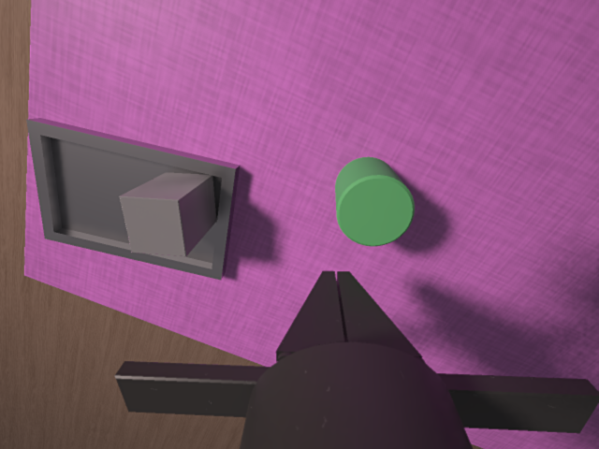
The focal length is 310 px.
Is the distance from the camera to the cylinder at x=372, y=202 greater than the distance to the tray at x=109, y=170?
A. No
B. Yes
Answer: A.
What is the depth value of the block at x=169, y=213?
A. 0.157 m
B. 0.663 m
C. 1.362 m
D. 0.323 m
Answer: A.
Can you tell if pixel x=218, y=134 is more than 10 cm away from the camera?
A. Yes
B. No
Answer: A.
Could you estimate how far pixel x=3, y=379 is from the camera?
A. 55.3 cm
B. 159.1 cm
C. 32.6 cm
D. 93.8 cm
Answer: B.
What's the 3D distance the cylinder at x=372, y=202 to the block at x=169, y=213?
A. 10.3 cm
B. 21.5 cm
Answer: A.
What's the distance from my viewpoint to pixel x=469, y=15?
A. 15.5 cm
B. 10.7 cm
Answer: A.
